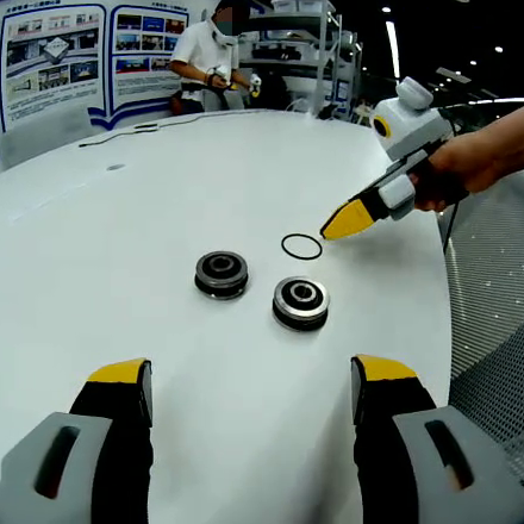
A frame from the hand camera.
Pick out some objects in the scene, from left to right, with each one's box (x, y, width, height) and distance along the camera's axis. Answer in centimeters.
- black metal pulley wheel: [195, 251, 54, 48], 19.3 cm
- black metal pulley wheel: [273, 276, 56, 55], 17.1 cm

